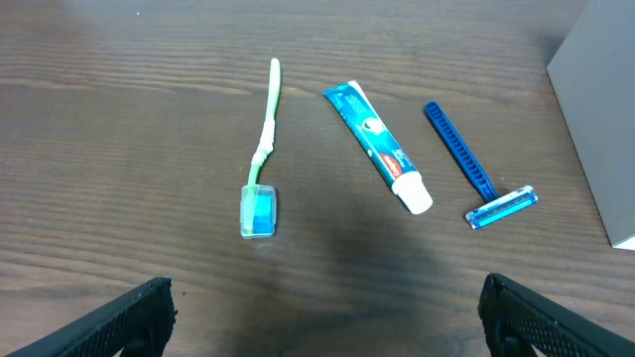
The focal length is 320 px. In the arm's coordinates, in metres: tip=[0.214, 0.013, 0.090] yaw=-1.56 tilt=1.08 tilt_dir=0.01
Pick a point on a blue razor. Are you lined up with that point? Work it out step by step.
Blue razor: at (503, 206)
Going straight down, the gripper lands at: (318, 347)
Error right in the image ≈ 0.123 m
Error up in the image ≈ 0.083 m
Image right, in the arm's axes = (cos(yaw), sin(yaw)) = (cos(-1.56), sin(-1.56)) = (0.011, -1.000)
Image up, in the arm's axes = (-sin(yaw), cos(yaw)) = (1.000, 0.011)
Move = error right × image right + error up × image up = 0.123 × (0.011, -1.000) + 0.083 × (1.000, 0.011) = (0.084, -0.122) m
New position = tip + move = (0.214, 0.013) + (0.084, -0.122) = (0.298, -0.109) m
Distance to move = √(0.084² + (-0.122)²) = 0.148 m
Lined up (within 0.02 m)? 0.148 ≥ 0.02, so no
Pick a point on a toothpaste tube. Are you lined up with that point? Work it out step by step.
Toothpaste tube: at (347, 98)
Going straight down, the gripper lands at: (318, 347)
Error right in the image ≈ 0.023 m
Error up in the image ≈ 0.184 m
Image right, in the arm's axes = (cos(yaw), sin(yaw)) = (cos(-1.56), sin(-1.56)) = (0.011, -1.000)
Image up, in the arm's axes = (-sin(yaw), cos(yaw)) = (1.000, 0.011)
Move = error right × image right + error up × image up = 0.023 × (0.011, -1.000) + 0.184 × (1.000, 0.011) = (0.184, -0.021) m
New position = tip + move = (0.214, 0.013) + (0.184, -0.021) = (0.398, -0.008) m
Distance to move = √(0.184² + (-0.021)²) = 0.185 m
Lined up (within 0.02 m)? 0.185 ≥ 0.02, so no
